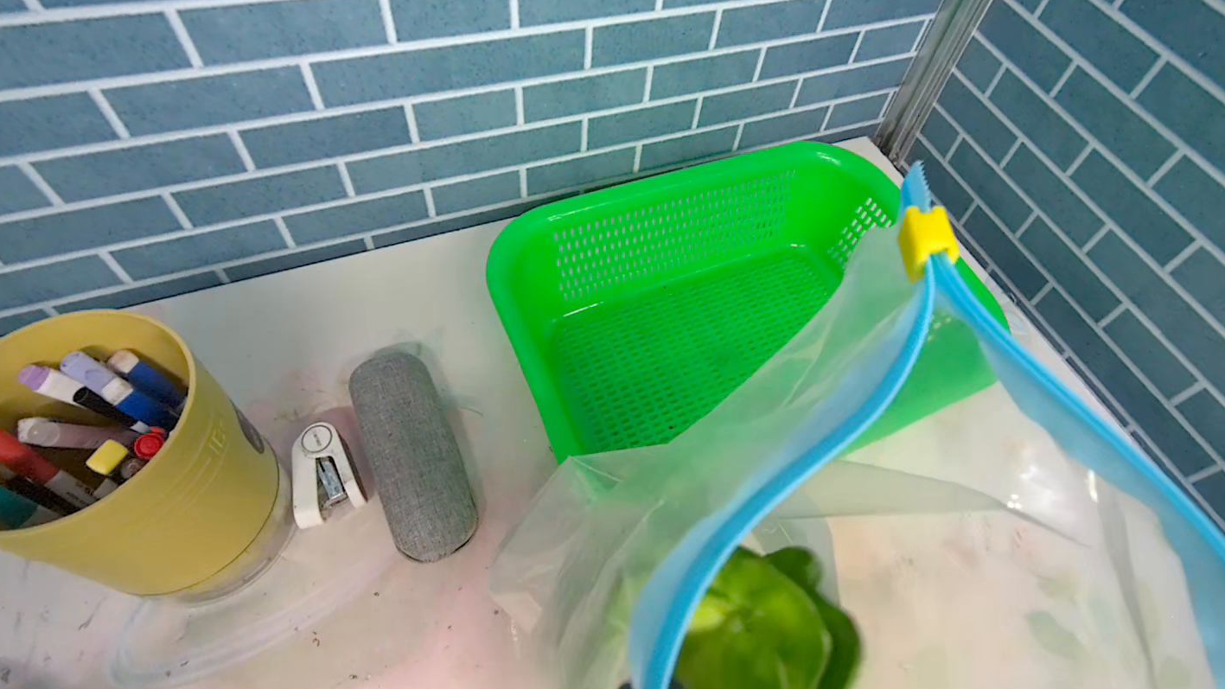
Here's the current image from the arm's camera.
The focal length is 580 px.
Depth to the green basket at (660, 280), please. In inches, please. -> Roughly 22.0 inches.
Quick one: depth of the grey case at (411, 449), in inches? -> Roughly 16.4 inches.
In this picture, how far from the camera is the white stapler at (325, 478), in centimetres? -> Roughly 40.9 centimetres.
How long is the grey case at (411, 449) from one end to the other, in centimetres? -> Roughly 15.9 centimetres.
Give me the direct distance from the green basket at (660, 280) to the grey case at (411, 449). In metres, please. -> Roughly 0.264 metres.
